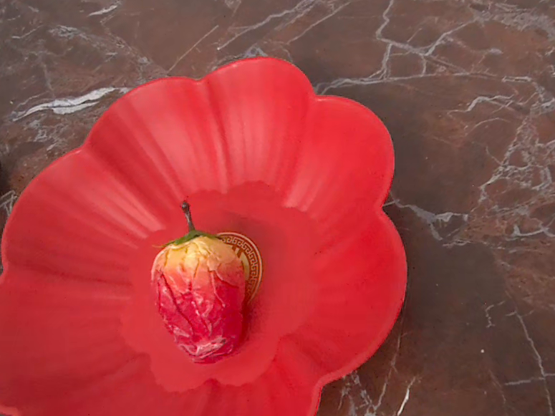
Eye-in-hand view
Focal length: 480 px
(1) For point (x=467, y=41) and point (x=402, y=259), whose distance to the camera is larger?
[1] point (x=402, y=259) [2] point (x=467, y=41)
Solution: [2] point (x=467, y=41)
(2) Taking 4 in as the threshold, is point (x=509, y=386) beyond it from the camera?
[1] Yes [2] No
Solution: [1] Yes
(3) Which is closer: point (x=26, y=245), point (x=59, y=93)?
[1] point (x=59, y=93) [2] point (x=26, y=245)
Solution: [2] point (x=26, y=245)
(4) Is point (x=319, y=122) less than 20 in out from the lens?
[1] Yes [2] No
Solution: [1] Yes
